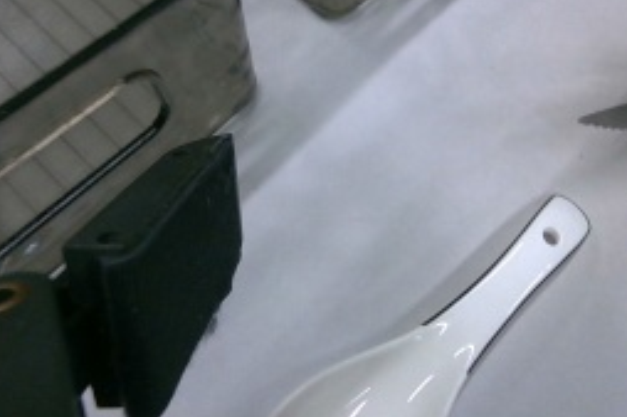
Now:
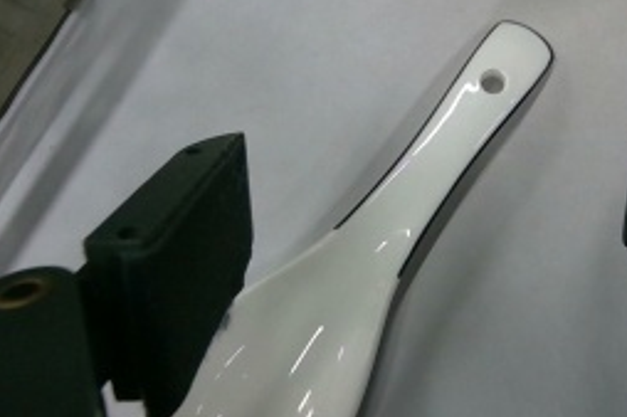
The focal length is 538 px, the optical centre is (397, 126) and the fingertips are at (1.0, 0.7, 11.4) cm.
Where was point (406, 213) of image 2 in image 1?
[478, 326]
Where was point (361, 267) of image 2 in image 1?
[440, 364]
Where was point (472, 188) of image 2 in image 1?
[524, 317]
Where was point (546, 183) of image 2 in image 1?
[578, 323]
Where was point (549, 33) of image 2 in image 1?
[587, 210]
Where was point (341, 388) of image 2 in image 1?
out of view
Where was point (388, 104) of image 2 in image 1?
[464, 238]
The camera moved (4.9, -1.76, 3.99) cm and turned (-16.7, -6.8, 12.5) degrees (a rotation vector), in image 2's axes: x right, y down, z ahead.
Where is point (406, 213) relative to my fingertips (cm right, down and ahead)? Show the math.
In image 1: (478, 326)
Lens distortion: small
With the camera's turn undone = (478, 326) rotated by (16.7, 6.8, -12.5) degrees = (562, 137)
Parallax in x = 562 - 406 = 156 px
Pixels from centre = 562 - 397 = 165 px
Depth = (focal length · move right - pixels from centre · move ahead) / parallax = (538 · 4.9 - 165 · 3.99) / 156 = (2636.2 - 658.35) / 156 = 1977.85 / 156 = 12.7 cm
Right of the camera = (x - centre x) · depth / focal length = (406 - 397) · 12.7 / 538 = 0.2 cm
Down from the camera = (y - centre y) · depth / focal length = (213 - 126) · 12.7 / 538 = 2.1 cm
From the fingertips = (right, down, depth) - fingertips = (0.2, 2.1, 12.7) - (1.0, 0.7, 11.4) = (-0.8, 1.4, 1.3) cm
Would the fingertips close on that exact spot? maybe
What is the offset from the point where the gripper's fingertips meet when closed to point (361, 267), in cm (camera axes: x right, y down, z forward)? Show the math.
In image 1: (440, 364)
Lens distortion: small
With the camera's turn undone = (440, 364) rotated by (16.7, 6.8, -12.5) degrees = (531, 177)
Parallax in x = 531 - 361 = 170 px
Pixels from centre = 531 - 397 = 134 px
Depth = (focal length · move right - pixels from centre · move ahead) / parallax = (538 · 4.9 - 134 · 3.99) / 170 = (2636.2 - 534.66) / 170 = 2101.54 / 170 = 12.4 cm
Right of the camera = (x - centre x) · depth / focal length = (361 - 397) · 12.4 / 538 = -0.8 cm
Down from the camera = (y - centre y) · depth / focal length = (267 - 126) · 12.4 / 538 = 3.2 cm
From the fingertips = (right, down, depth) - fingertips = (-0.8, 3.2, 12.4) - (1.0, 0.7, 11.4) = (-1.8, 2.5, 1.0) cm
Would the fingertips close on that exact spot? no
